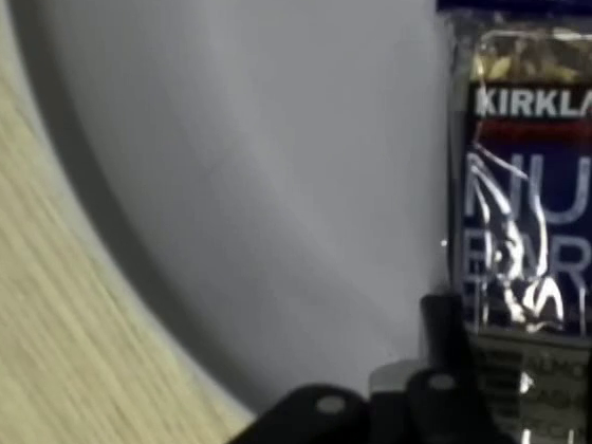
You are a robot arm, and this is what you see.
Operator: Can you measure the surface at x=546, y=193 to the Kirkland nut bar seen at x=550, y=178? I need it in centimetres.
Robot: ~0.3 centimeters
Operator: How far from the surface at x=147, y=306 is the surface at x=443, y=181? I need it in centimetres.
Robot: ~6.8 centimeters
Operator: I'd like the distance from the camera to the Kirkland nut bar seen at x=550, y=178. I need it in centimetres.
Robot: ~13.4 centimeters
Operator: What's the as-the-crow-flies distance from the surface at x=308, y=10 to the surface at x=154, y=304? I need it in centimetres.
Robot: ~6.9 centimeters
